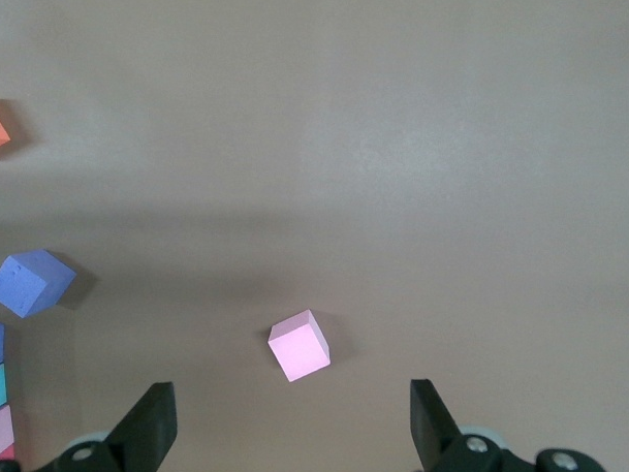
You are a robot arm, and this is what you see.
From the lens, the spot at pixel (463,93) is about 20.6 inches away.
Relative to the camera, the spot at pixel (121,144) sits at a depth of 21.6 inches.
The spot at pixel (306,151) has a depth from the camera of 21.3 inches.
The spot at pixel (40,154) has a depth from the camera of 21.8 inches.
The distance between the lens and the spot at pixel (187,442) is 23.6 inches.
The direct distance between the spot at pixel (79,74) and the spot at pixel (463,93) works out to 20.2 inches.
